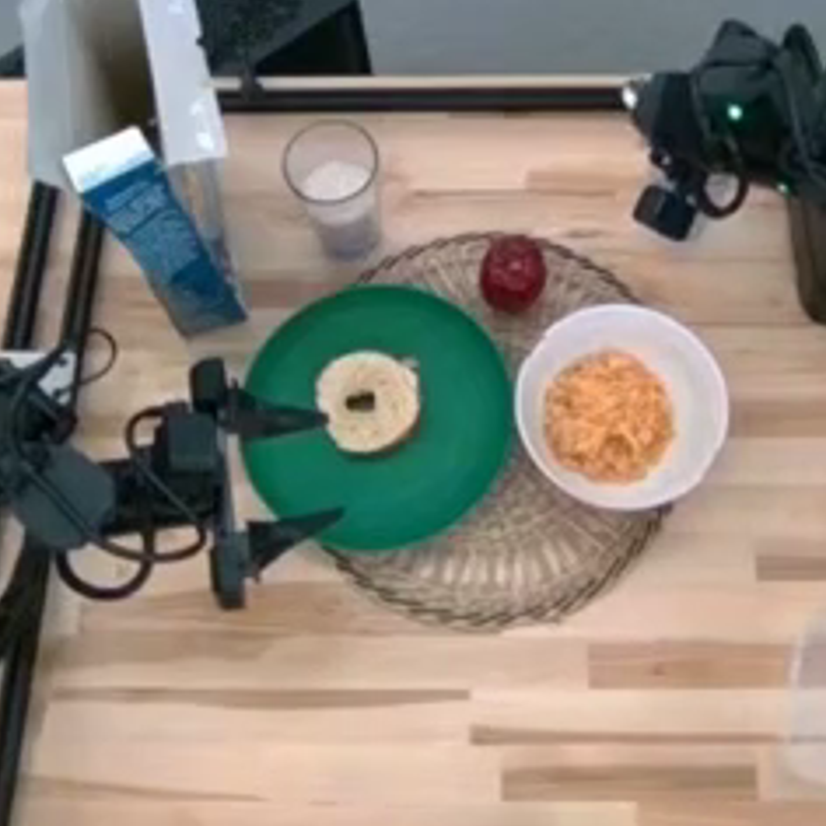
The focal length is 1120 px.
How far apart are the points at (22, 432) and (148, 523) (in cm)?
11.0
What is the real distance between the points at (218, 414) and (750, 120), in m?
0.457
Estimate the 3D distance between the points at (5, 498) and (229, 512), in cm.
15.3
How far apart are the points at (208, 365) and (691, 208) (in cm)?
40.6
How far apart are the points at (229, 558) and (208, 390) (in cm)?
13.1
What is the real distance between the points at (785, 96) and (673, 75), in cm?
10.4
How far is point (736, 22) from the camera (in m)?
0.898
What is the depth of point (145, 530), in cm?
80.5
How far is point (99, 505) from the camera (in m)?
0.721
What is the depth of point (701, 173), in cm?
93.5
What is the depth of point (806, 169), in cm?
78.6
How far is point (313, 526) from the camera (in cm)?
82.0
